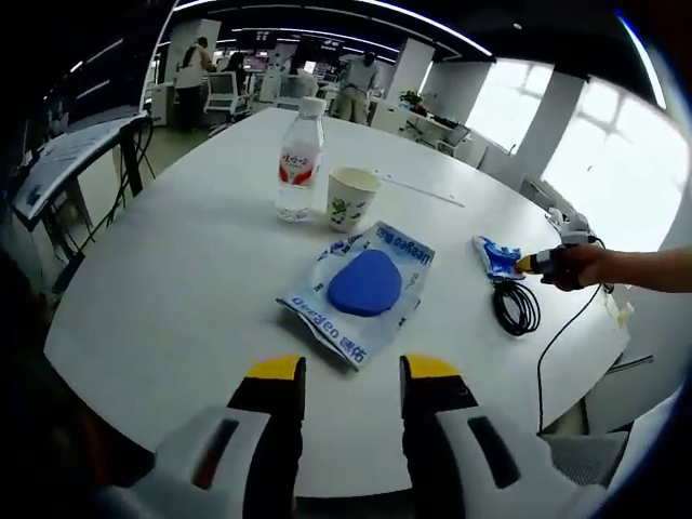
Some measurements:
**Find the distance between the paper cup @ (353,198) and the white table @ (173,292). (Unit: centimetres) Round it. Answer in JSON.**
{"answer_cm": 25}

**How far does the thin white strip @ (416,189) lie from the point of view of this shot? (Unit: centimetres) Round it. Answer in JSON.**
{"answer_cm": 55}

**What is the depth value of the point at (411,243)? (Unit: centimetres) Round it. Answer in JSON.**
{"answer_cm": 32}

